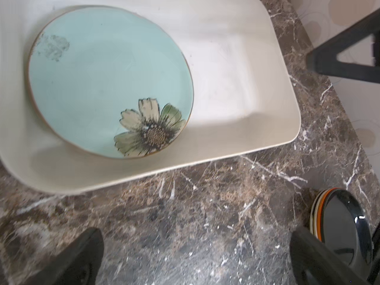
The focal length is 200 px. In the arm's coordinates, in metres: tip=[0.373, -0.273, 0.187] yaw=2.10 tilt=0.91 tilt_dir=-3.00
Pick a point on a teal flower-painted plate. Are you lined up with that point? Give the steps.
Teal flower-painted plate: pixel (104, 77)
Where the gripper would land if lowered vertically: (129, 220)
Error right in the image ≈ -0.052 m
Error up in the image ≈ 0.165 m
Image right, in the arm's axes = (cos(yaw), sin(yaw)) = (cos(2.10), sin(2.10)) = (-0.505, 0.863)
Image up, in the arm's axes = (-sin(yaw), cos(yaw)) = (-0.863, -0.505)
Move = error right · image right + error up · image up = -0.052 · (-0.505, 0.863) + 0.165 · (-0.863, -0.505) = (-0.116, -0.128) m
Goal = tip + move = (0.373, -0.273) + (-0.116, -0.128) = (0.257, -0.401) m
Distance to move = √((-0.116)² + (-0.128)²) = 0.173 m
Lined up (within 0.02 m)? 0.173 ≥ 0.02, so no
